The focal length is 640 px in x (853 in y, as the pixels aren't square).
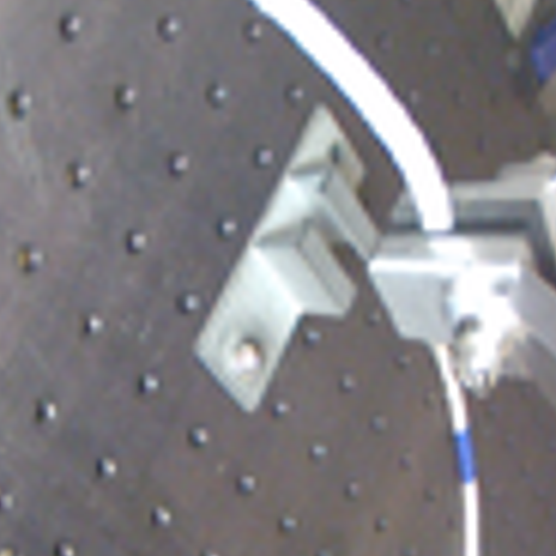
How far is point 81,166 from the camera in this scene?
18.6 centimetres

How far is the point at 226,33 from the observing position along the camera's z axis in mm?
216

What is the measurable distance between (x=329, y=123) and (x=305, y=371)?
2.80 inches

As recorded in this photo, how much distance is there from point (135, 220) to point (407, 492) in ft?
0.52

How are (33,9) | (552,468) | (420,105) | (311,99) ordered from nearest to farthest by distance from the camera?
(33,9)
(311,99)
(420,105)
(552,468)

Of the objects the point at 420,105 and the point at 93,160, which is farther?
the point at 420,105

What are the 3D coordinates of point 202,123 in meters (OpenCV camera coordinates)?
(-0.025, -0.039, 0.211)

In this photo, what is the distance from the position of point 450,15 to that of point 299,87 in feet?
0.34

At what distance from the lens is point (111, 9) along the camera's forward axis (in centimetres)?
19.0

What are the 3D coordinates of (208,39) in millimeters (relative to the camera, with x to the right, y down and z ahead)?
(-24, -61, 212)

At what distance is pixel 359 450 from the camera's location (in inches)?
10.30

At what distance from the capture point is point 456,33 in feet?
0.97

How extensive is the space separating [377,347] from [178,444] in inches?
3.77

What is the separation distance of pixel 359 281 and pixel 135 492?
0.363 ft

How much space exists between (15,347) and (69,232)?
30 millimetres

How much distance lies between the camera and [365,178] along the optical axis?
0.26 metres

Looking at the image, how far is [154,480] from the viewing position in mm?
204

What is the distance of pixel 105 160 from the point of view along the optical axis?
0.19 metres

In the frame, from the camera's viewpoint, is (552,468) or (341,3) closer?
(341,3)

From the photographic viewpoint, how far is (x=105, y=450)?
19.3cm

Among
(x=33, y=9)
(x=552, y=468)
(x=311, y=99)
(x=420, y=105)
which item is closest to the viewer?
(x=33, y=9)

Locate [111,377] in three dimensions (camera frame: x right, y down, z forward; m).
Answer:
(-0.051, 0.023, 0.194)

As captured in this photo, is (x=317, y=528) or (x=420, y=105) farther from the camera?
(x=420, y=105)
